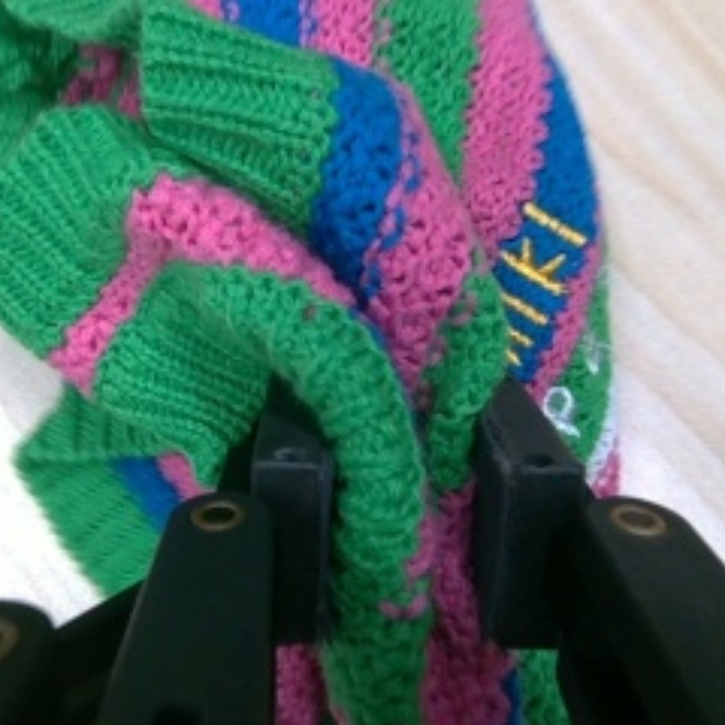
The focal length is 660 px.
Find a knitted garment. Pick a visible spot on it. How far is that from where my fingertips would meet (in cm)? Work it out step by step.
Where the fingertips would meet: pixel (374, 400), depth ≈ 11.2 cm
Knitted garment: pixel (146, 276), depth ≈ 8.9 cm
Ahead = object depth - fingertip depth = 8.9 - 11.2 = -2.3 cm
Right of the fingertips ≈ -3.3 cm
Down from the fingertips ≈ -1.8 cm
Distance = √(ahead² + right² + down²) = √((-2.3)² + (-3.3)² + (-1.8)²) = 4.4 cm
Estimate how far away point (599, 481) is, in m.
0.110
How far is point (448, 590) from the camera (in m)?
0.085
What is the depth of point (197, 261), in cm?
8.0
